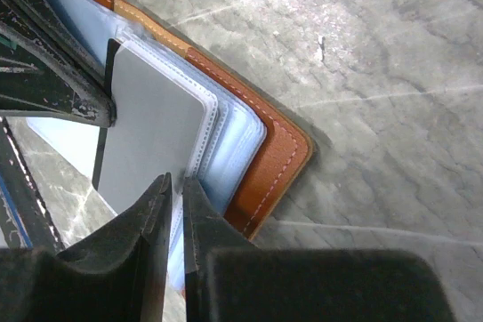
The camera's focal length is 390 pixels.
Input: Tell me the along-axis distance from the gripper's tips to the grey card. Measure in mm.
Output: 16 mm
Input: How far do I shift left or right to line up with the grey card (mm)?
Output: left by 7 mm
